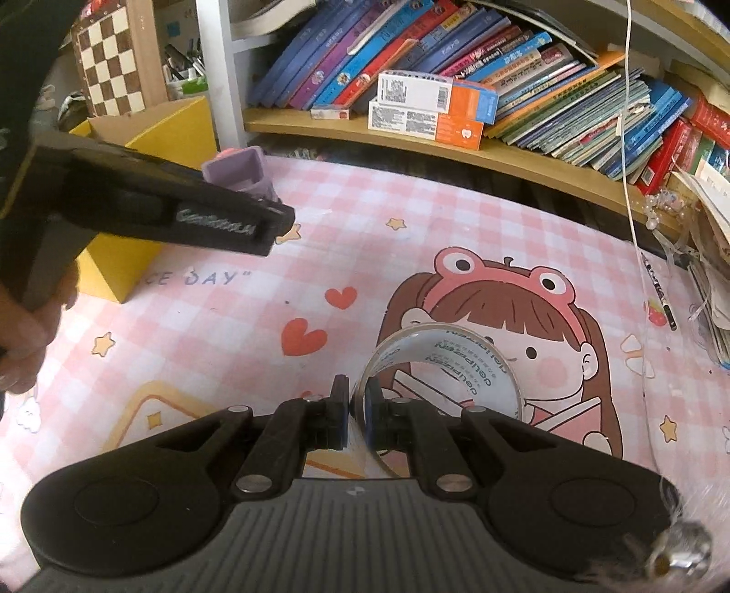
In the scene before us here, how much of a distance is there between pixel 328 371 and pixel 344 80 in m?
0.407

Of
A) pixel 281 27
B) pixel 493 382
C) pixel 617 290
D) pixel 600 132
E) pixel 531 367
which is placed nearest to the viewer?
pixel 493 382

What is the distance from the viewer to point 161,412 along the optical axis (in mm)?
202

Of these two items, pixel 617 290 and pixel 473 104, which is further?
pixel 473 104

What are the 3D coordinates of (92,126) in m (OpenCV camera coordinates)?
(-0.387, -0.264, 0.344)

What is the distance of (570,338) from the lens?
24.3cm

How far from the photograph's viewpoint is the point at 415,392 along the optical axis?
8.54 inches

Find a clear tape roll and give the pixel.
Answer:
(452, 365)

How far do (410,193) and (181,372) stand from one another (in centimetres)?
30.1

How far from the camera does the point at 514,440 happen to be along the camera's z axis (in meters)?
0.072

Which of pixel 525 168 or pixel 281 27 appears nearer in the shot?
pixel 525 168

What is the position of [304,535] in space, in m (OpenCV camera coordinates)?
(-0.007, 0.036, 0.043)

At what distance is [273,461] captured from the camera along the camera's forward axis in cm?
6.2

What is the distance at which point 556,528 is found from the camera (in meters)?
0.039

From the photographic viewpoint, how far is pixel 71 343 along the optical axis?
23.4 cm

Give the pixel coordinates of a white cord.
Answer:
(624, 181)

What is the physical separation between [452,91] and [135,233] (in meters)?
0.382

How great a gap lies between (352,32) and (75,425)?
1.764 ft

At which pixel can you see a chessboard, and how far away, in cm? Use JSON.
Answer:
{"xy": [117, 64], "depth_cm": 27.6}

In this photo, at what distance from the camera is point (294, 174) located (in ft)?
1.322
